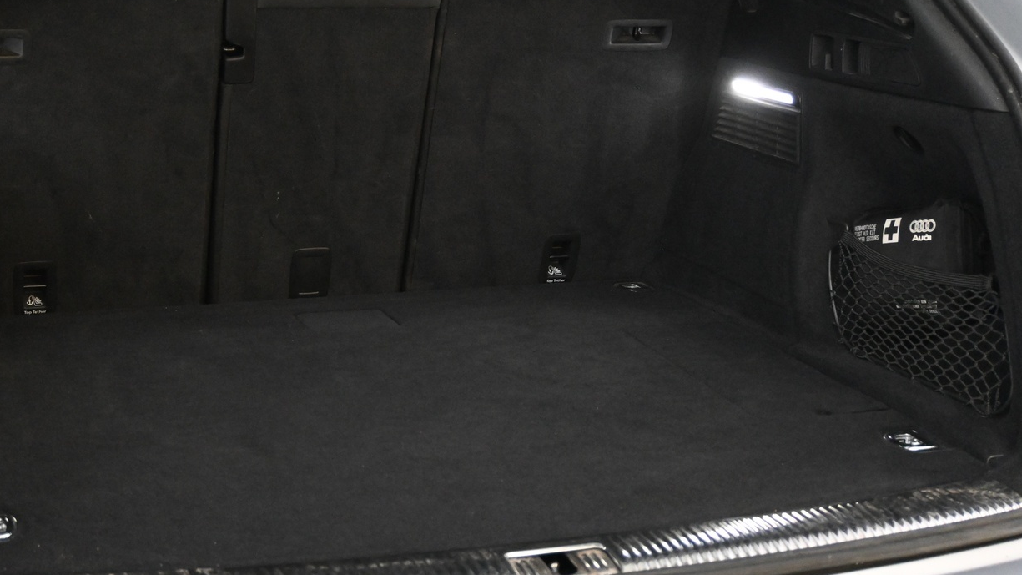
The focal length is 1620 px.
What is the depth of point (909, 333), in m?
1.821
